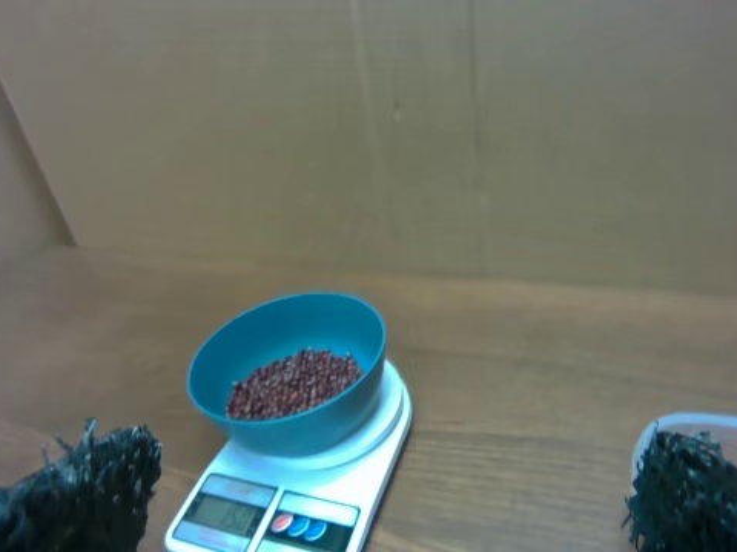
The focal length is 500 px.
What is the distance between the camera and the point at (651, 391)? Round it. -> 44cm.
So how far away from us is the point at (86, 141) in this picture? Round it. -> 84cm.
Compare the point at (375, 26) with the point at (145, 500): which one is closer to the camera? -> The point at (145, 500).
is the point at (696, 149) closer than 73cm to the camera -> Yes.
Tell me: the point at (92, 103) or the point at (74, 356), which is nearer the camera? -> The point at (74, 356).
Not the pixel distance, the real one: how far is the point at (375, 26) from the point at (92, 103)? Round it. -> 49cm.
